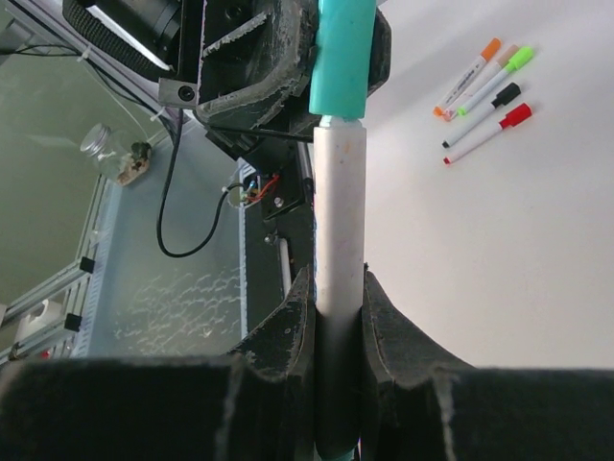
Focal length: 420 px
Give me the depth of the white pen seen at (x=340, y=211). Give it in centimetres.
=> 9 cm
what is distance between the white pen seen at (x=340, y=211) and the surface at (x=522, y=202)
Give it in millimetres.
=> 359 mm
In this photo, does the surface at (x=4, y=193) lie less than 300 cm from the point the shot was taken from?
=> yep
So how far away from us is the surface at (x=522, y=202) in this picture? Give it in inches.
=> 15 in
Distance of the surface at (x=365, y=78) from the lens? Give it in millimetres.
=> 89 mm
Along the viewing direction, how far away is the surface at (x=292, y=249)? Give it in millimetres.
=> 544 mm
